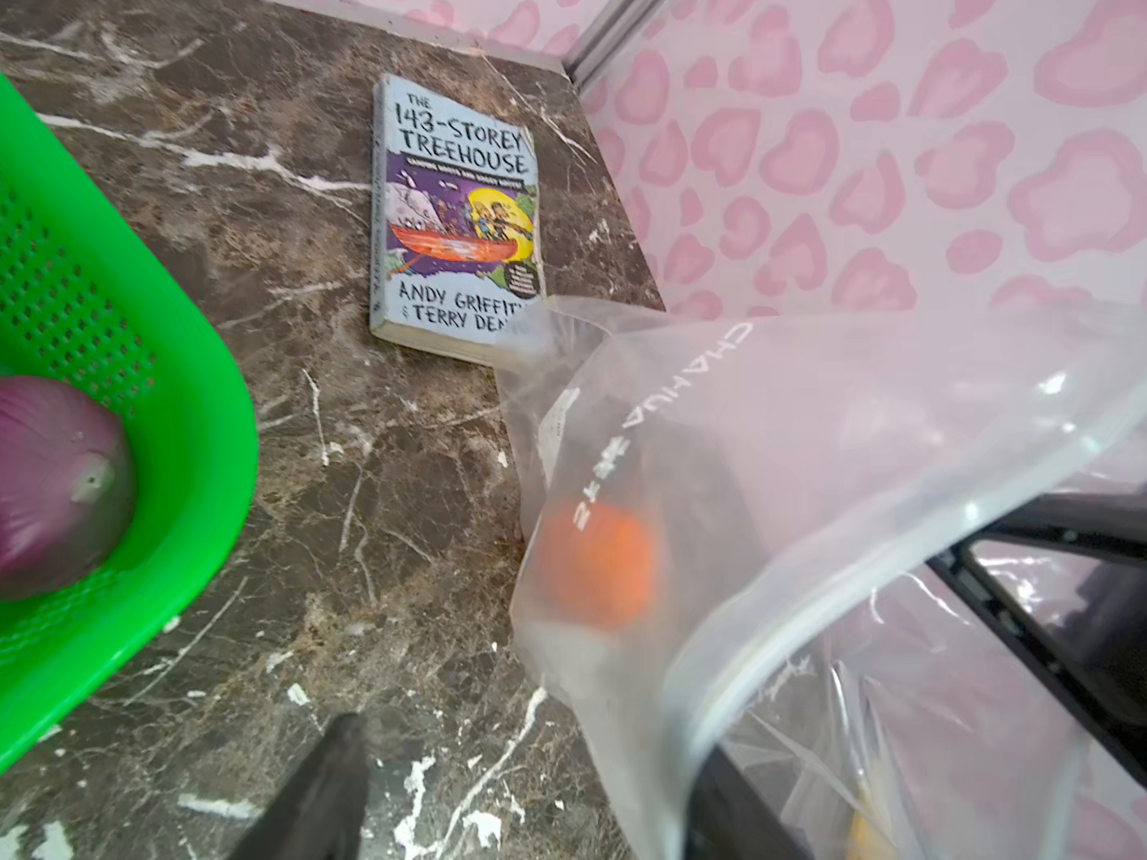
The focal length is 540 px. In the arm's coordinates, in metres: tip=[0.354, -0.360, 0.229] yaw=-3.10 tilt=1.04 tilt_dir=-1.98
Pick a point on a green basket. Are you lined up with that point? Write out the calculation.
Green basket: at (92, 284)
Where the gripper would land if lowered straight down: (221, 717)
Error right in the picture: about -0.086 m
Error up in the picture: about 0.136 m
Picture right, in the arm's axes = (cos(yaw), sin(yaw)) = (cos(-3.10), sin(-3.10)) = (-0.999, -0.042)
Picture up, in the arm's axes = (-sin(yaw), cos(yaw)) = (0.042, -0.999)
Move = error right * picture right + error up * picture up = -0.086 * (-0.999, -0.042) + 0.136 * (0.042, -0.999) = (0.092, -0.132) m
Goal = tip + move = (0.354, -0.360) + (0.092, -0.132) = (0.446, -0.492) m
Length of the move = sqrt(0.092^2 + (-0.132)^2) = 0.161 m
Lined up (within 0.02 m)? 0.161 >= 0.02, so no
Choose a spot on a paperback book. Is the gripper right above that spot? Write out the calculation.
Paperback book: at (459, 216)
Where the gripper would land if lowered straight down: (221, 717)
Error right in the picture: about 0.091 m
Error up in the picture: about 0.308 m
Picture right, in the arm's axes = (cos(yaw), sin(yaw)) = (cos(-3.10), sin(-3.10)) = (-0.999, -0.042)
Picture up, in the arm's axes = (-sin(yaw), cos(yaw)) = (0.042, -0.999)
Move = error right * picture right + error up * picture up = 0.091 * (-0.999, -0.042) + 0.308 * (0.042, -0.999) = (-0.078, -0.312) m
Goal = tip + move = (0.354, -0.360) + (-0.078, -0.312) = (0.276, -0.672) m
Length of the move = sqrt((-0.078)^2 + (-0.312)^2) = 0.322 m
Lined up (within 0.02 m)? 0.322 >= 0.02, so no
